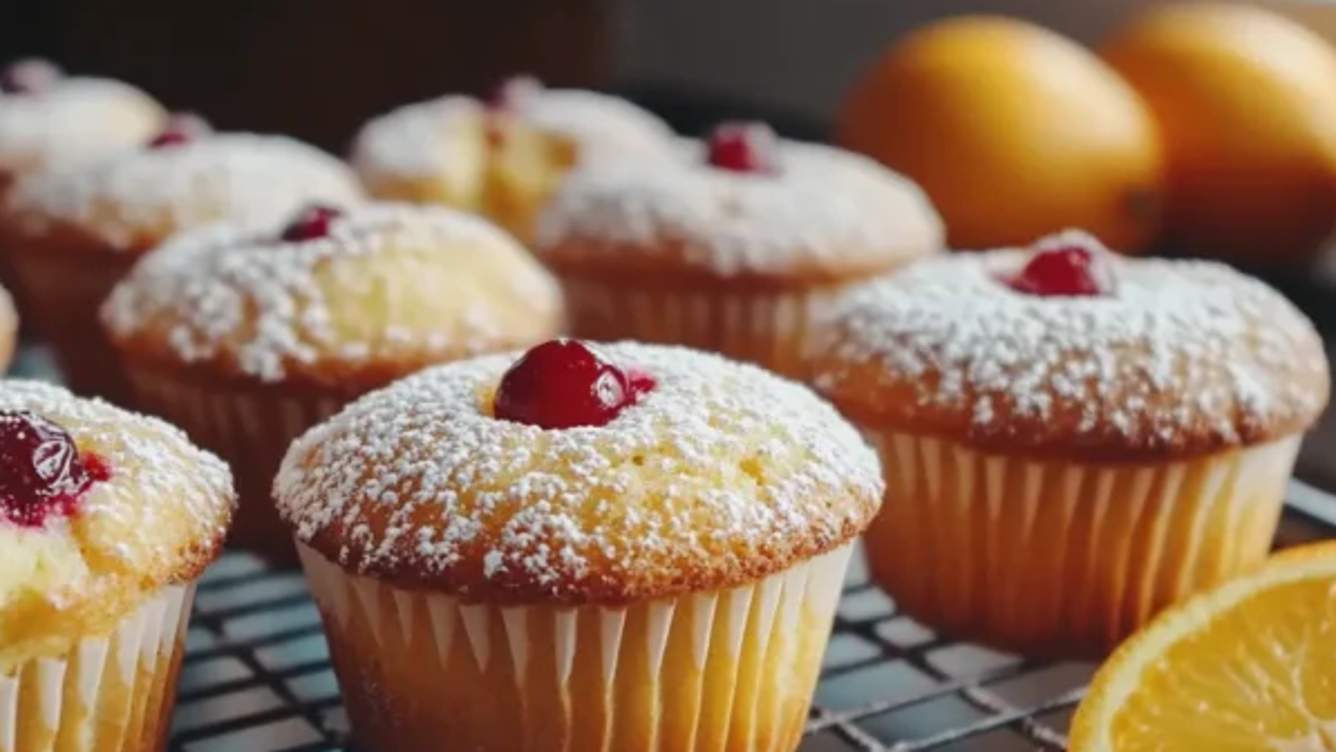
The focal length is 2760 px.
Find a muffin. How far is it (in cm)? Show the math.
Location: (580, 578)
Endpoints: (321, 609), (849, 547)
Size in the image = sqrt((849 - 321)^2 + (609 - 547)^2) = 532 px
Actual size ≈ 6.9 cm
Depth = focal length * actual size / size in the image = 2760 * 6.9 / 532 = 35.8 cm
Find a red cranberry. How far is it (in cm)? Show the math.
Location: (567, 388)
Endpoints: (493, 397), (652, 383)
Size in the image = sqrt((652 - 493)^2 + (397 - 383)^2) = 160 px
Actual size ≈ 2.1 cm
Depth = focal length * actual size / size in the image = 2760 * 2.1 / 160 = 36.2 cm
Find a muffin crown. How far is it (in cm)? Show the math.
Location: (580, 486)
Endpoints: (276, 495), (880, 477)
Size in the image = sqrt((880 - 276)^2 + (495 - 477)^2) = 604 px
Actual size ≈ 7.7 cm
Depth = focal length * actual size / size in the image = 2760 * 7.7 / 604 = 35.2 cm
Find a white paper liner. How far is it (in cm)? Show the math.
Location: (580, 697)
Endpoints: (347, 701), (813, 692)
Size in the image = sqrt((813 - 347)^2 + (701 - 692)^2) = 466 px
Actual size ≈ 6.1 cm
Depth = focal length * actual size / size in the image = 2760 * 6.1 / 466 = 36.1 cm
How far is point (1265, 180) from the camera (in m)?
0.522
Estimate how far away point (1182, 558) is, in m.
0.404
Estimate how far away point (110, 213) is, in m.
0.481
